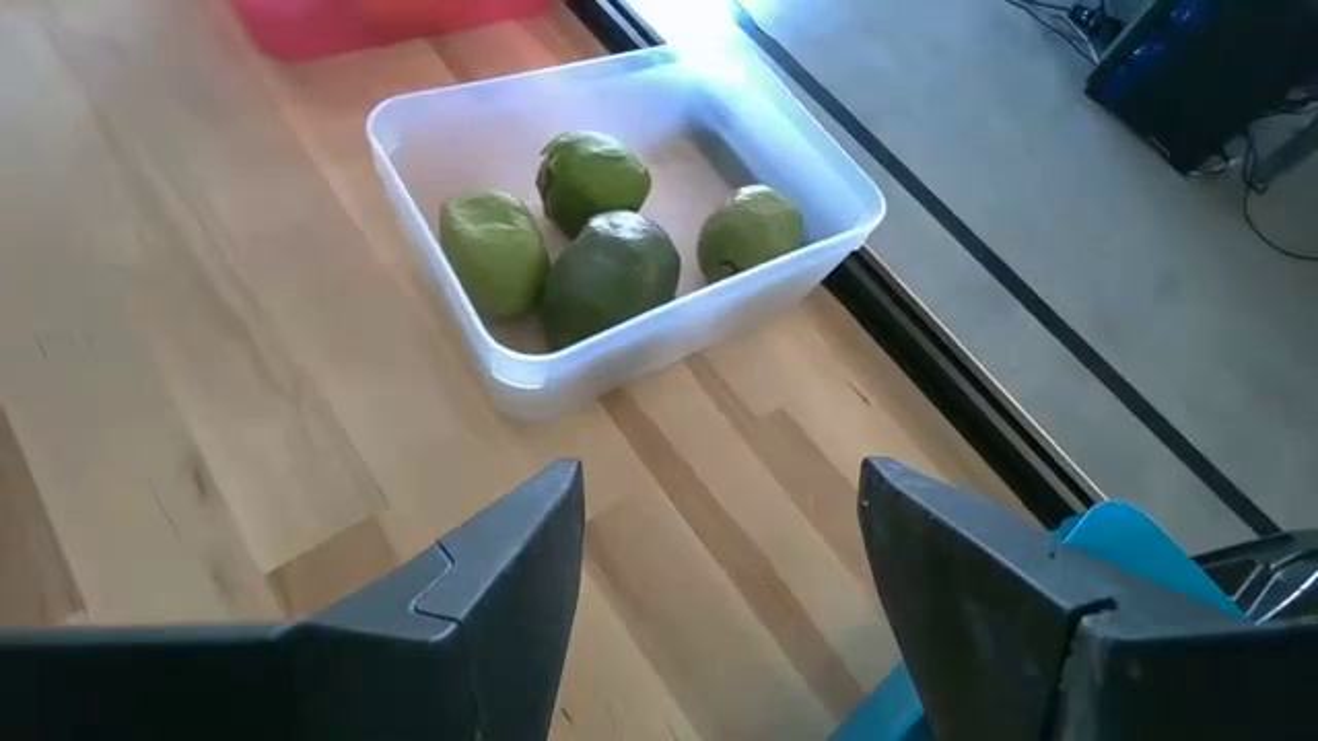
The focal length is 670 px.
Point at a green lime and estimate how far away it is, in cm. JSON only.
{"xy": [491, 243], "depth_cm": 26.0}
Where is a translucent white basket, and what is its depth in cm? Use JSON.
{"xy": [721, 132], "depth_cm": 34.9}
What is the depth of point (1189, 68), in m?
2.118
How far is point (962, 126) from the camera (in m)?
2.022
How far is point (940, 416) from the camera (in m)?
0.325
